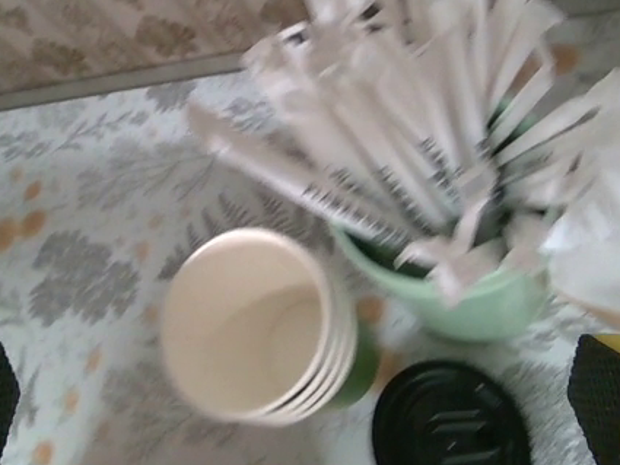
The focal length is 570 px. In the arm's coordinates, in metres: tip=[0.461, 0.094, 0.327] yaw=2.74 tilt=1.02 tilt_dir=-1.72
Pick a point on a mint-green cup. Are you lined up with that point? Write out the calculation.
Mint-green cup: pixel (505, 302)
Going straight down, the gripper lands at: (478, 443)
Gap right in the picture ≈ 0.031 m
Gap up in the picture ≈ 0.057 m
Picture right, in the arm's axes = (cos(yaw), sin(yaw)) = (cos(2.74), sin(2.74)) = (-0.920, 0.391)
Picture up, in the arm's axes = (-sin(yaw), cos(yaw)) = (-0.391, -0.920)
Move = gap right × picture right + gap up × picture up = 0.031 × (-0.920, 0.391) + 0.057 × (-0.391, -0.920) = (-0.051, -0.040) m
Goal = tip + move = (0.461, 0.094) + (-0.051, -0.040) = (0.410, 0.054) m
Length of the move = √((-0.051)² + (-0.040)²) = 0.065 m
Lined up (within 0.02 m)? 0.065 ≥ 0.02, so no
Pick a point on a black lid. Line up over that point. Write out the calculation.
Black lid: pixel (450, 436)
Going straight down, the gripper lands at: (478, 443)
Gap right in the picture ≈ -0.016 m
Gap up in the picture ≈ 0.004 m
Picture right, in the arm's axes = (cos(yaw), sin(yaw)) = (cos(2.74), sin(2.74)) = (-0.920, 0.391)
Picture up, in the arm's axes = (-sin(yaw), cos(yaw)) = (-0.391, -0.920)
Move = gap right × picture right + gap up × picture up = -0.016 × (-0.920, 0.391) + 0.004 × (-0.391, -0.920) = (0.013, -0.010) m
Goal = tip + move = (0.461, 0.094) + (0.013, -0.010) = (0.474, 0.084) m
Length of the move = √(0.013² + (-0.010)²) = 0.016 m
Lined up before moving (within 0.02 m)? 0.016 < 0.02, so yes
